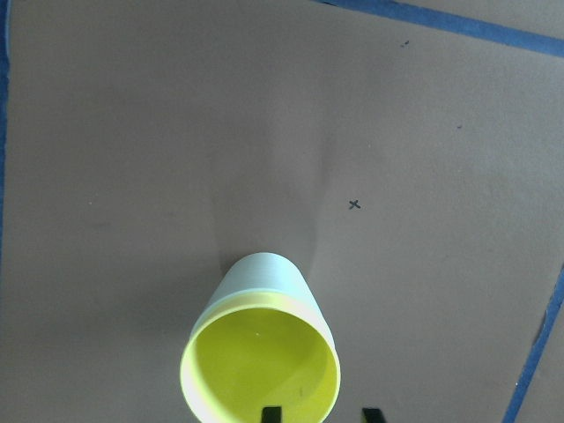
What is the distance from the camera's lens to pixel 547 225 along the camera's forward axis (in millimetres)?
286

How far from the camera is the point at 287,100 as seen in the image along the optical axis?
0.853ft

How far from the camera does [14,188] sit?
0.878 ft

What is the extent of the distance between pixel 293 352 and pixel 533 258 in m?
0.19

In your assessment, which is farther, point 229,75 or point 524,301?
point 524,301

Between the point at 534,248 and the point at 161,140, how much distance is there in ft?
0.88

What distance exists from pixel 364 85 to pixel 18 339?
301 millimetres

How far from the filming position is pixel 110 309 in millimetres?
290

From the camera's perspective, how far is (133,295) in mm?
288

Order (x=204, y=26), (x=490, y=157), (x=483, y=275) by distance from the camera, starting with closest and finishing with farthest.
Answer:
(x=204, y=26) → (x=490, y=157) → (x=483, y=275)

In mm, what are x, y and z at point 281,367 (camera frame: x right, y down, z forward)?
(-1, 97, 251)

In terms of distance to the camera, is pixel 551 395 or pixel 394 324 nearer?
pixel 394 324

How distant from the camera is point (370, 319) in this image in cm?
30.0

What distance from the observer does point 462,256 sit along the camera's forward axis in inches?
11.42

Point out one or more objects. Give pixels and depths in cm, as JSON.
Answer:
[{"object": "yellow cup", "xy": [261, 374], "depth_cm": 24.7}]

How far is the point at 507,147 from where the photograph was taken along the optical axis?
0.27m

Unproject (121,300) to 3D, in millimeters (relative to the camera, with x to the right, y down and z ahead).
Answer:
(-115, 64, 289)

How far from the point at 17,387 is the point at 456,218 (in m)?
0.34
